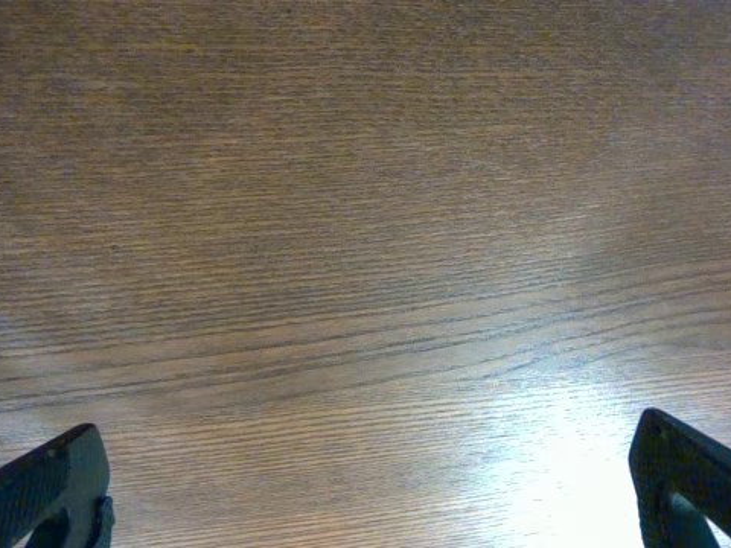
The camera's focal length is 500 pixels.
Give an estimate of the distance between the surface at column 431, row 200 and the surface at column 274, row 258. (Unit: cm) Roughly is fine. 6 centimeters.
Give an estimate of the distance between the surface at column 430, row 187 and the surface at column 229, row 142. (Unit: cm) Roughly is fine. 7 centimeters.
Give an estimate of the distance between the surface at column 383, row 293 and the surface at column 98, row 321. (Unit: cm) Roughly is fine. 10 centimeters.
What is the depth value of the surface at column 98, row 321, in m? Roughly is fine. 0.17 meters.
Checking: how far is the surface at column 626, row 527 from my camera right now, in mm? 233 millimeters.
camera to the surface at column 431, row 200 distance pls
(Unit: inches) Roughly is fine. 7 inches.
